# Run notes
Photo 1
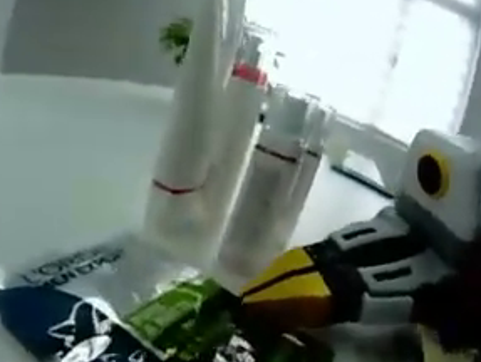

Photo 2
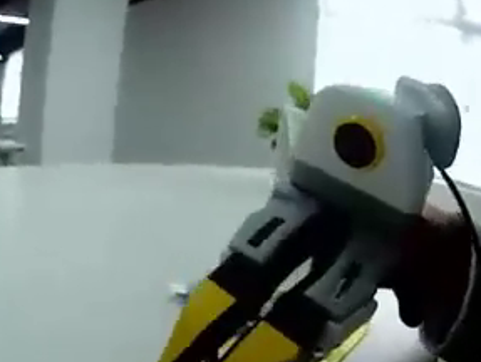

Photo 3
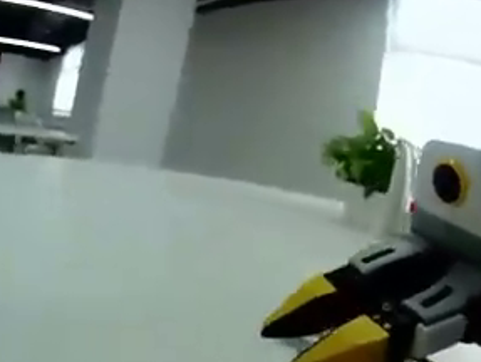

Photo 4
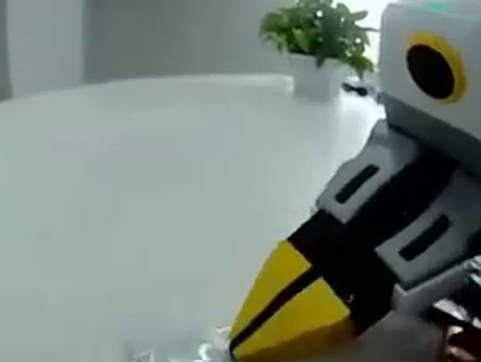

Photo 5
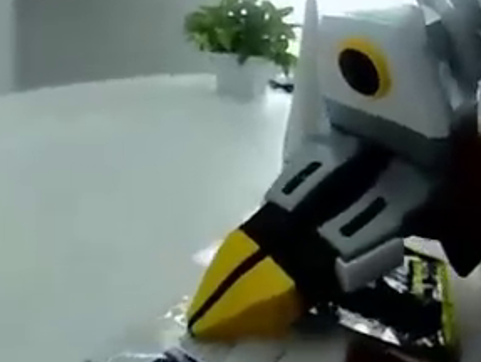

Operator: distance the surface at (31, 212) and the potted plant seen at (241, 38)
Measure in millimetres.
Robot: 885 mm
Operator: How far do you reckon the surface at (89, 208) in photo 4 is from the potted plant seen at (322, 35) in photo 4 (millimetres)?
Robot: 932 mm
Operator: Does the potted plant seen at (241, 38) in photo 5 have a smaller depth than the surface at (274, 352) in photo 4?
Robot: no
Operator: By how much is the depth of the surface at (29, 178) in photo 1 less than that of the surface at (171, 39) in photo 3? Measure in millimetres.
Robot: 2783 mm
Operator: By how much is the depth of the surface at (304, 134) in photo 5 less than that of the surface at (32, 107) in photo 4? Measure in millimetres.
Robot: 356 mm
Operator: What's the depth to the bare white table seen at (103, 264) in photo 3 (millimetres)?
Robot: 295 mm
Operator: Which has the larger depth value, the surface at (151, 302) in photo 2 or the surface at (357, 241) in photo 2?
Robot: the surface at (151, 302) in photo 2
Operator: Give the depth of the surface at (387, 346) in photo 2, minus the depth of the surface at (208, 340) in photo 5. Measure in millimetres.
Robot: 121 mm
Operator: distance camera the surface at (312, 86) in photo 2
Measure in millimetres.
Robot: 2677 mm
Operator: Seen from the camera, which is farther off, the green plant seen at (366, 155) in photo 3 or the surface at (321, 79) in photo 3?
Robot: the surface at (321, 79) in photo 3
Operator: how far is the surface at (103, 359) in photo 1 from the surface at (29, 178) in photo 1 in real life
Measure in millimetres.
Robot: 198 mm
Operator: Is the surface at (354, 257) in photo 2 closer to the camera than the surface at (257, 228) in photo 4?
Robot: yes
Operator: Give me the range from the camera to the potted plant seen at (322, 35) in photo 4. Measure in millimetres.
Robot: 973 mm
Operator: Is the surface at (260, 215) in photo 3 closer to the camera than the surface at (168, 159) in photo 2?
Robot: yes
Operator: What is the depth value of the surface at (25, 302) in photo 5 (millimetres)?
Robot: 142 mm
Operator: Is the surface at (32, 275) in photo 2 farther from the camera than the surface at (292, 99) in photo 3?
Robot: no
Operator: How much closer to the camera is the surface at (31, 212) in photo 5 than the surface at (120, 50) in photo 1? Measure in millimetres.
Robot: 2486 mm
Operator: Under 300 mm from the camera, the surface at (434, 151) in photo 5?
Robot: yes
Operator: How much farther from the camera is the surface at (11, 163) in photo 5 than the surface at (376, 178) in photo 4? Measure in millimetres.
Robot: 165 mm
